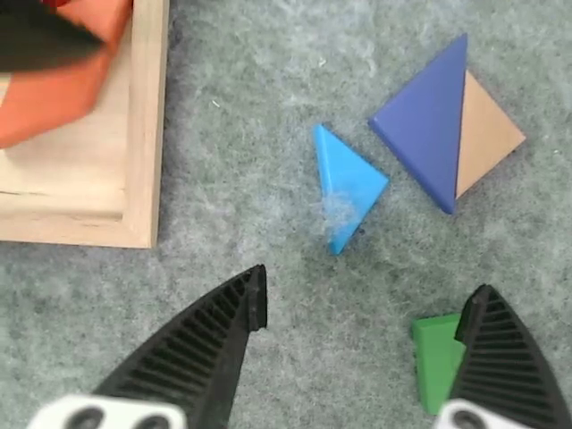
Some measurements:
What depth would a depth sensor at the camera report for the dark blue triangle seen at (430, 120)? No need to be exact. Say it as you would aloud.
One hundred forty-eight millimetres.

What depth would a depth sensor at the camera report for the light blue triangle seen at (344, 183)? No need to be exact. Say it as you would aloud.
One hundred forty-five millimetres.

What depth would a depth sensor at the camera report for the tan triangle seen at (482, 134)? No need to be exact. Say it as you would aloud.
One hundred forty-nine millimetres.

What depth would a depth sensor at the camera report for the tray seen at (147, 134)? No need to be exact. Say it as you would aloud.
One hundred forty millimetres.

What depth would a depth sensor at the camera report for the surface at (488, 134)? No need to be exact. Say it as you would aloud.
One hundred fifty millimetres.

